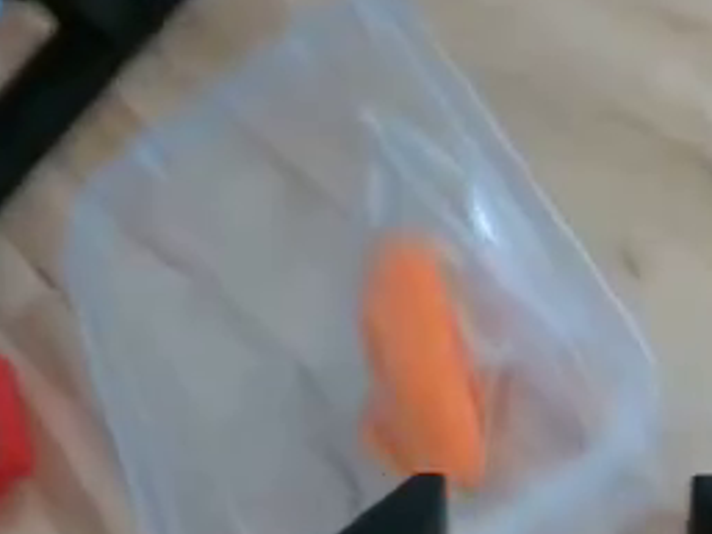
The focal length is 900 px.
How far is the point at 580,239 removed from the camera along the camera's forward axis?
47.4cm

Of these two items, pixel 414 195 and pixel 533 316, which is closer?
pixel 533 316

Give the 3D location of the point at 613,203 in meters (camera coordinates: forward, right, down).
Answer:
(0.474, 0.138, -0.034)

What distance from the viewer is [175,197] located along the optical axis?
2.095 ft

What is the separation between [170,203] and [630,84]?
1.033ft

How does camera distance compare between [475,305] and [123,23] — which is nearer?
[475,305]

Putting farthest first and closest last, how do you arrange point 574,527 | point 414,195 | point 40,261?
point 40,261, point 414,195, point 574,527

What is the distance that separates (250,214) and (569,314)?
0.764 feet

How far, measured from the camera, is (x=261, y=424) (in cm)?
52.0

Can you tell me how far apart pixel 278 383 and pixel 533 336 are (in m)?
0.15

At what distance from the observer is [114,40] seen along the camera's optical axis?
2.352 feet

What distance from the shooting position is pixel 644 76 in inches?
19.70

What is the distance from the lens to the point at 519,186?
1.664ft

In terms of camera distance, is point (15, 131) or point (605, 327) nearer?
point (605, 327)

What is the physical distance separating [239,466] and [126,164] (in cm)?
26.4

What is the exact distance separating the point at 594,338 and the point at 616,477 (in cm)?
7.3

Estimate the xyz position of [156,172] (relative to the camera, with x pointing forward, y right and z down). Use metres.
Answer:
(0.661, -0.135, -0.063)

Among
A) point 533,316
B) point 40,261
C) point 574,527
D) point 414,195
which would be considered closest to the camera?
point 574,527

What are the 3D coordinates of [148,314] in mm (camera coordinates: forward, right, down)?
(602, -130, 32)

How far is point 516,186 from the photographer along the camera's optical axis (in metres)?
0.51

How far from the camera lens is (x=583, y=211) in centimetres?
48.0

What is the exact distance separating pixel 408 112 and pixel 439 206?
3.03 inches

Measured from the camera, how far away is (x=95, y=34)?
0.73 meters
